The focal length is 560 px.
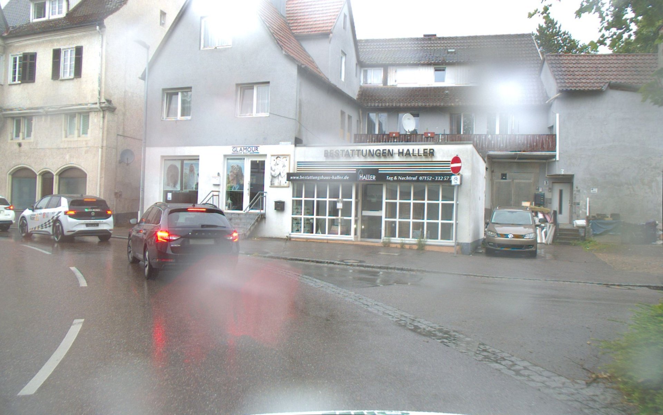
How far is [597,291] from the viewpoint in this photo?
12750 millimetres

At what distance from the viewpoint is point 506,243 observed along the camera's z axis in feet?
64.8

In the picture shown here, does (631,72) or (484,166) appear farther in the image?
(631,72)

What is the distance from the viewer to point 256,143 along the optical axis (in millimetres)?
23266

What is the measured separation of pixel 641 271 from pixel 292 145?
520 inches

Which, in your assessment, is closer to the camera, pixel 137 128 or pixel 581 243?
pixel 581 243

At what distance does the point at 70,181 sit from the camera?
92.6 feet

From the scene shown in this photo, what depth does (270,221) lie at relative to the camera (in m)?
23.0

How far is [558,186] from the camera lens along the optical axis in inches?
1175

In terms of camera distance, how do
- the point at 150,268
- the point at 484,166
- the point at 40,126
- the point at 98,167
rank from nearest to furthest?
the point at 150,268 < the point at 484,166 < the point at 98,167 < the point at 40,126

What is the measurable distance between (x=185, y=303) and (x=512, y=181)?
24626 millimetres

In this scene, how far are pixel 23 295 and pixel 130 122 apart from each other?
20.5m

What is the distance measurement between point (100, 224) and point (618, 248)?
20.0 m

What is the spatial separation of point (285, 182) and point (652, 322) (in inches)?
730

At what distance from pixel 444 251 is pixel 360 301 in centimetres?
1070

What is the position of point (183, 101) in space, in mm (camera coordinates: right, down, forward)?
(-6946, -4440, 25270)

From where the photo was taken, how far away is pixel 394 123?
3136cm

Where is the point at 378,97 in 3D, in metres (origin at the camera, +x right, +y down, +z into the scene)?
(2.38, -5.73, 31.51)

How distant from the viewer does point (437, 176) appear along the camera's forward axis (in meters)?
19.9

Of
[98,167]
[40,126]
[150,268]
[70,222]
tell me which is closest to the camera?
[150,268]

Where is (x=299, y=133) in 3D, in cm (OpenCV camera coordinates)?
(-152, -277, 2300)

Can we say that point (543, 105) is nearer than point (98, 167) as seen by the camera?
No

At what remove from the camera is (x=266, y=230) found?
2308 centimetres
